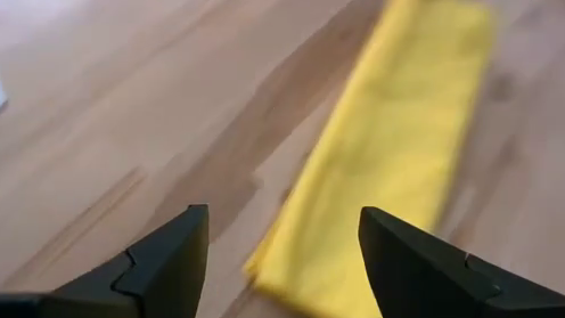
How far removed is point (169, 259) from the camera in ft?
0.22

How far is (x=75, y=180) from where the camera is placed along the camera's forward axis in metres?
0.21

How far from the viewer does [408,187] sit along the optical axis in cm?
25.5

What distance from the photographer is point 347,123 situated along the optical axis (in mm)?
256

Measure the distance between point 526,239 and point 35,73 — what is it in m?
0.35

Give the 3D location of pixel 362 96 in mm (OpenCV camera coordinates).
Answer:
(56, -44, 266)

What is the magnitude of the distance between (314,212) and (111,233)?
0.396ft

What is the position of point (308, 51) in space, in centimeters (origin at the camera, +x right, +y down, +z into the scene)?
(1.9, -8.3, 28.8)

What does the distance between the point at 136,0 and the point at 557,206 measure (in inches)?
13.98

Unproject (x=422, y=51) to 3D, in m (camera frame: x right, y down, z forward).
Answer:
(0.110, -0.085, 0.301)

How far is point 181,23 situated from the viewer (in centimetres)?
26.7

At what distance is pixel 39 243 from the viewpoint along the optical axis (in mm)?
189

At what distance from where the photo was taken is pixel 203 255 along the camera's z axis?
0.10 m

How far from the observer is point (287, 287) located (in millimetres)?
207

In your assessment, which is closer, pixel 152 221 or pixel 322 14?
pixel 152 221

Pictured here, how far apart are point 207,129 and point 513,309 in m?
0.21

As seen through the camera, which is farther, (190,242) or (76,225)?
(76,225)

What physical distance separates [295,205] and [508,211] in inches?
6.62

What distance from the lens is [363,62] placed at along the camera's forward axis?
0.28 meters

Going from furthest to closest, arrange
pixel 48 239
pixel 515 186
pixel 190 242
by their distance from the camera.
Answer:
pixel 515 186 > pixel 48 239 > pixel 190 242

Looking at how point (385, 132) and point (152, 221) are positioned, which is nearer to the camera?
point (152, 221)

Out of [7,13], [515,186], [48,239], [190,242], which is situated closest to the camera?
[190,242]

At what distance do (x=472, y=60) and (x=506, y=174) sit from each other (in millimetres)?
95
